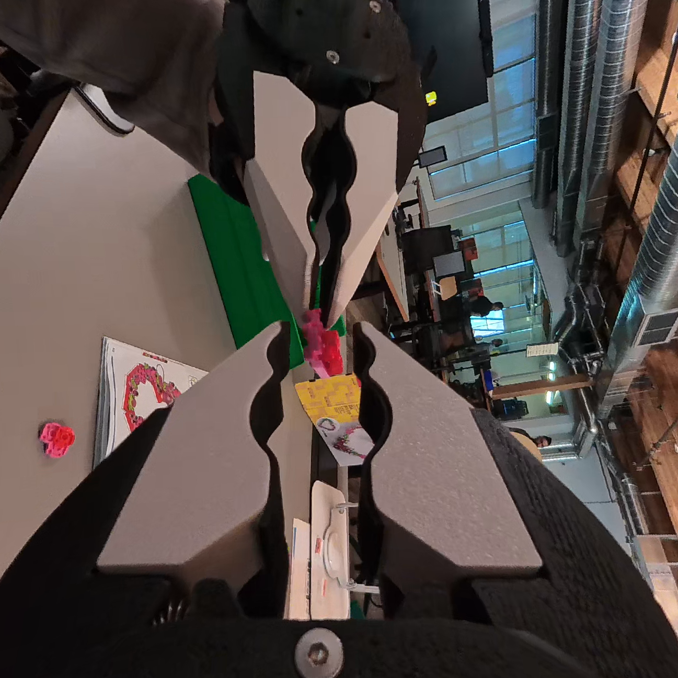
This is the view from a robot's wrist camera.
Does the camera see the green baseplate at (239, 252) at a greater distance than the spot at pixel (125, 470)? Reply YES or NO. YES
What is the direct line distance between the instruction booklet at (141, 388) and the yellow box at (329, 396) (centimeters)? 38.0 centimeters
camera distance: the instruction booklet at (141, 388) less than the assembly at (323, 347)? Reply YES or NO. NO
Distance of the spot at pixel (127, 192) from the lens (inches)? 17.8 inches
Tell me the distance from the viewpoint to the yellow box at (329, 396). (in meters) 0.730 meters
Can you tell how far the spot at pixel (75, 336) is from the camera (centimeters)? 35.0 centimeters
